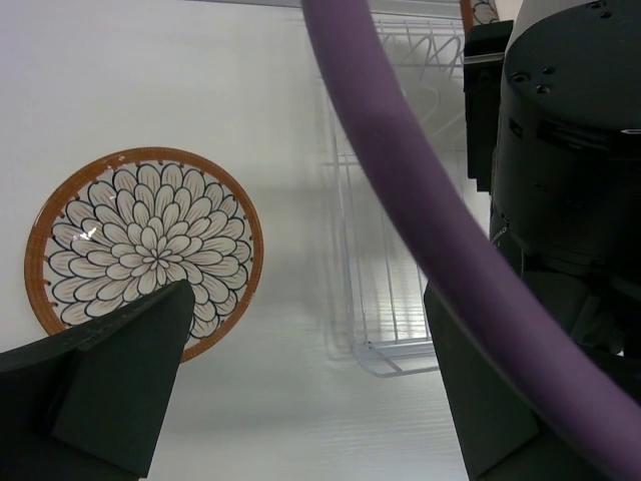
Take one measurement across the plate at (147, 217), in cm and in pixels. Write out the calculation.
Physical size: about 20.2 cm
Opposite edges: (34, 226), (261, 270)
Apparent size = sqrt((261 - 34)^2 + (270 - 226)^2) = 231 px
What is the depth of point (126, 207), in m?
0.380
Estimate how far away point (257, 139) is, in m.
0.421
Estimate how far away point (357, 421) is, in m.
0.358
